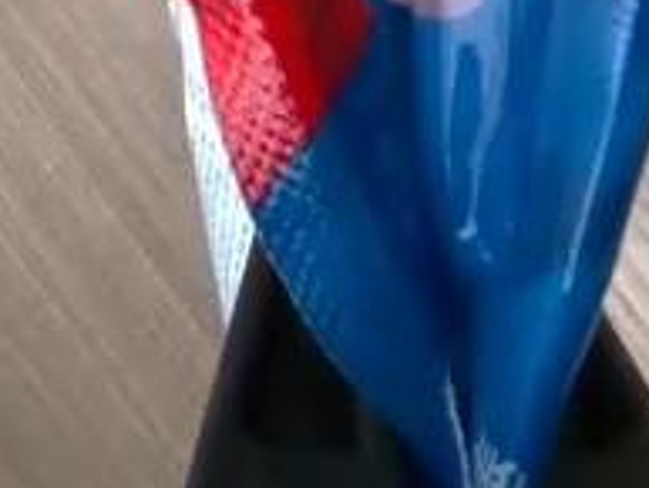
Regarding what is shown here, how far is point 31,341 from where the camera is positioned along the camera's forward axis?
0.339 m

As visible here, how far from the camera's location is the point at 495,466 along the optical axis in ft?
0.238

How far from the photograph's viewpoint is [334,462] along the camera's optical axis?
0.078 meters

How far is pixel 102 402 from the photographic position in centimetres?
33.7

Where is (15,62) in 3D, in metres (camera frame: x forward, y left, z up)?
(0.345, 0.099, 0.058)

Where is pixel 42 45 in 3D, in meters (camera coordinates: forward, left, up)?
(0.345, 0.090, 0.063)

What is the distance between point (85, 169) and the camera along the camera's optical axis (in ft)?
1.122

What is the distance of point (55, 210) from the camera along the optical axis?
34.2 centimetres

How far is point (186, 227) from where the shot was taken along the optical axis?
339 millimetres

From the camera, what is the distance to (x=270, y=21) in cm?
6.5

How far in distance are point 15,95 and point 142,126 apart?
0.140ft

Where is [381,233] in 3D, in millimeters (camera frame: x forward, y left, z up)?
(70, -3, 1)

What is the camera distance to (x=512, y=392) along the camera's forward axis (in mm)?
71
